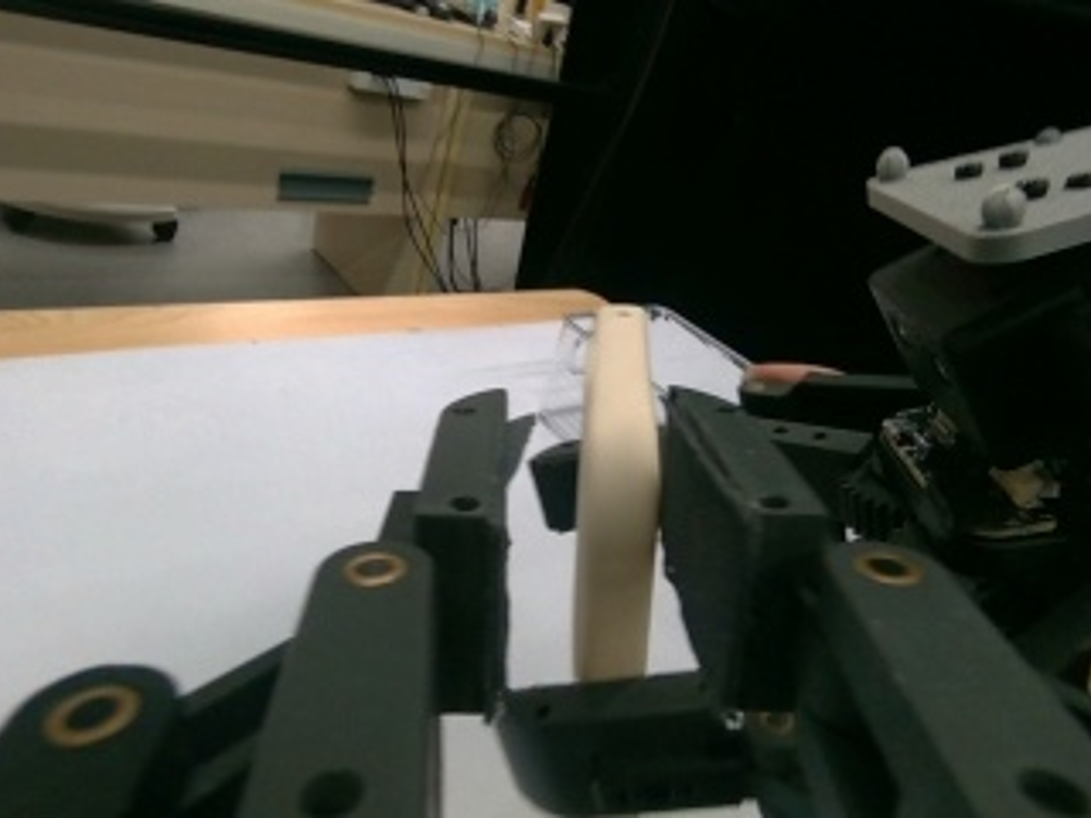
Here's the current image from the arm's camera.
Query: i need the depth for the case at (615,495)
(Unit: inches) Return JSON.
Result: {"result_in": 4.2}
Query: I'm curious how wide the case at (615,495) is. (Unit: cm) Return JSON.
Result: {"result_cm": 1.2}
